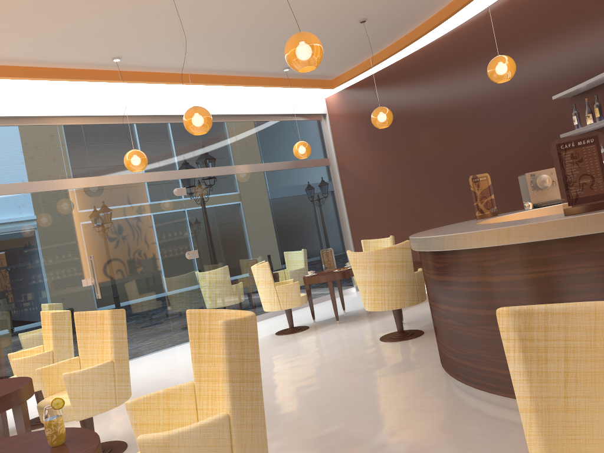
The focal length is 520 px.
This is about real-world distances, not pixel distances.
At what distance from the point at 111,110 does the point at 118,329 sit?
481cm

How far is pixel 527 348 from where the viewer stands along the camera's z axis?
3.85 feet

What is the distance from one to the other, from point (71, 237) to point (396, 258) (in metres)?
4.48

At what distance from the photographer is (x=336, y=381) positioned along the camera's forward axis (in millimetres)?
4417

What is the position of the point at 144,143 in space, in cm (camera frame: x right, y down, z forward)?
(-238, -126, 791)

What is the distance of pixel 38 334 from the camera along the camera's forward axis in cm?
670

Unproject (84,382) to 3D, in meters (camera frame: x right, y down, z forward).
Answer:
(-1.44, 1.03, 3.47)

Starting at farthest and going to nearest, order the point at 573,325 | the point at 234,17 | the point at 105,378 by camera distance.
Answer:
the point at 234,17, the point at 105,378, the point at 573,325

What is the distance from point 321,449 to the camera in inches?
122

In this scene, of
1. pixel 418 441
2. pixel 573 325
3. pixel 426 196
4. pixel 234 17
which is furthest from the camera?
pixel 426 196

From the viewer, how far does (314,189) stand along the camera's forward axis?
982cm

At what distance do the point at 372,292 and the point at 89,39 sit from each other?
4.37 meters

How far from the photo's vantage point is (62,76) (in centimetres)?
679

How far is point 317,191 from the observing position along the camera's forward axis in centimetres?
986

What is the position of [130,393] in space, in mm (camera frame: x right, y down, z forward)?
(-1248, 1218, 3811)

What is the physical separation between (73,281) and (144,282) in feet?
3.19

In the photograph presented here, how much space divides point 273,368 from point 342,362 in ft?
2.43

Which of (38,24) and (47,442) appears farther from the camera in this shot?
(38,24)

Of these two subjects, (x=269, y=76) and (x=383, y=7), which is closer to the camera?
(x=383, y=7)

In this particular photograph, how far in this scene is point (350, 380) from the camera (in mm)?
4374

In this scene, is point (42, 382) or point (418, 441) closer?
point (418, 441)

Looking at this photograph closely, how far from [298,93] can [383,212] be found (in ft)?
8.95

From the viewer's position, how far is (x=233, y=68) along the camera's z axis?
8.06 meters
